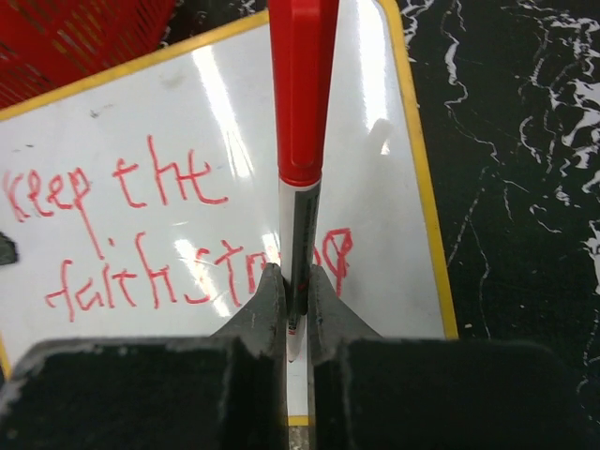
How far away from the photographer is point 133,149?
20.0 centimetres

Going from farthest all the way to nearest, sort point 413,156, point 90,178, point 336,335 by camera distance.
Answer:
1. point 90,178
2. point 413,156
3. point 336,335

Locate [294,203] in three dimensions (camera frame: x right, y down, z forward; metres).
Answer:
(-0.002, -0.006, 0.092)

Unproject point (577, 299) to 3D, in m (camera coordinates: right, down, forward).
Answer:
(0.152, 0.039, 0.201)

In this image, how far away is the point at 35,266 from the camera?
0.238m

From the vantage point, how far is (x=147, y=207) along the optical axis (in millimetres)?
203

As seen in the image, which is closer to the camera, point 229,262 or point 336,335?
point 336,335

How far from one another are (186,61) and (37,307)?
0.630 feet

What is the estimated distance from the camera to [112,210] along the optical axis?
211 mm

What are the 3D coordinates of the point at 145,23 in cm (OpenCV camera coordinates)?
(-20.8, -27.0, 47.9)

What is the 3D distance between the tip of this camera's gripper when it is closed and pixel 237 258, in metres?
0.053

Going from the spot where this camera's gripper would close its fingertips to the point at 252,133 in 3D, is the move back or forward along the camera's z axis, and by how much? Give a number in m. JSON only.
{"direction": "forward", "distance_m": 0.028}

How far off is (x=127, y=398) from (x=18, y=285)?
0.922ft

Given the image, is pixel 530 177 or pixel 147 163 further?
pixel 530 177

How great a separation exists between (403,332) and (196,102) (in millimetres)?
151

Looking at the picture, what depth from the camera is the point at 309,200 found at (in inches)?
3.58

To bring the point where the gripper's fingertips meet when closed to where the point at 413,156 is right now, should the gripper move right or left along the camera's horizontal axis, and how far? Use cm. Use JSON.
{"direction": "right", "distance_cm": 4.9}

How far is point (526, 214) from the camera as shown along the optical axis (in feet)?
0.761

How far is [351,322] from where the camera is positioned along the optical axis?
0.091 meters

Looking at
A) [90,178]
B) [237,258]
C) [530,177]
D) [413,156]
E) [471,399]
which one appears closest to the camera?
[471,399]

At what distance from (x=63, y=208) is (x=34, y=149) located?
0.040m

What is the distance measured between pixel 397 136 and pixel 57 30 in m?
0.374

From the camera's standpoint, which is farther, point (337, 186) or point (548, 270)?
point (548, 270)

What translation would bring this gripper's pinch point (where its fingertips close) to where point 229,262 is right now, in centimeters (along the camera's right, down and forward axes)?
(-3.7, -0.2, 4.4)

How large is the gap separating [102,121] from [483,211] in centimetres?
24.0

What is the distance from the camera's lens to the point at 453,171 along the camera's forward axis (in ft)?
0.865

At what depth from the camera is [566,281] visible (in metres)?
0.207
